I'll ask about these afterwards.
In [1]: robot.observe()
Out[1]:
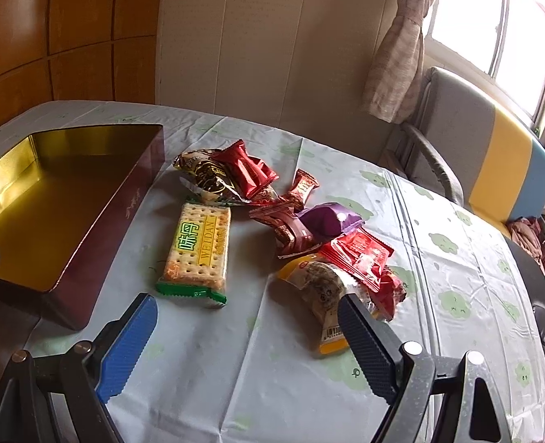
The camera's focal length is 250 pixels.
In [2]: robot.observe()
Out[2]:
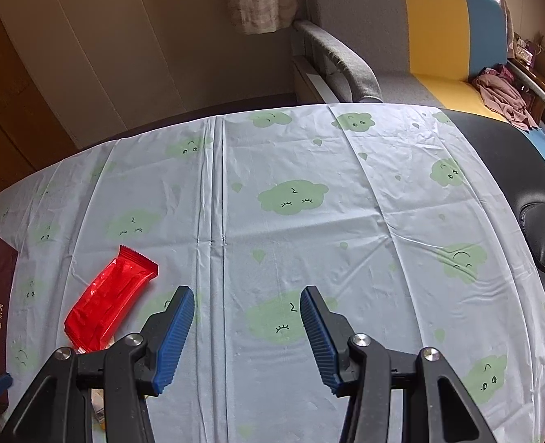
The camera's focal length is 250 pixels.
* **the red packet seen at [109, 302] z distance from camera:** 178 mm.
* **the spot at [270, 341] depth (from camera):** 182 mm.
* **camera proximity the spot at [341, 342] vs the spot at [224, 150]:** The spot at [341, 342].
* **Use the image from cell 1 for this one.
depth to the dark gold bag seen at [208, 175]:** 269 mm.
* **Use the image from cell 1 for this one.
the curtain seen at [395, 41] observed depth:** 748 mm.
